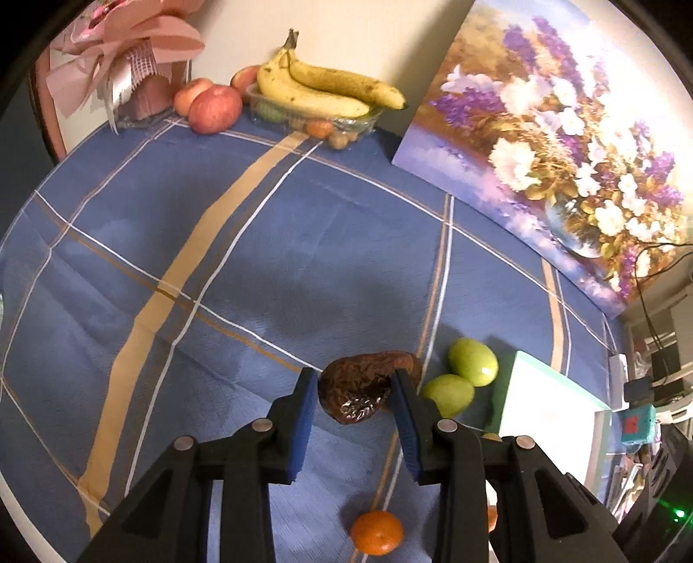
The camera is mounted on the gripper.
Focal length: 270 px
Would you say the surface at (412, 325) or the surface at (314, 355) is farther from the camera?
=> The surface at (412, 325)
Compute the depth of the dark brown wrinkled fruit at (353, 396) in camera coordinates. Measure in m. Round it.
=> Around 0.12 meters
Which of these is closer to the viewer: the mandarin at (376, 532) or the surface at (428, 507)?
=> The mandarin at (376, 532)
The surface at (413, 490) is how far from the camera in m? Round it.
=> Around 0.18 meters
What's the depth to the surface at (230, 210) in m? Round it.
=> Around 0.23 meters
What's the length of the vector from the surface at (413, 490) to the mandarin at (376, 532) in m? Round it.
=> Around 0.06 meters
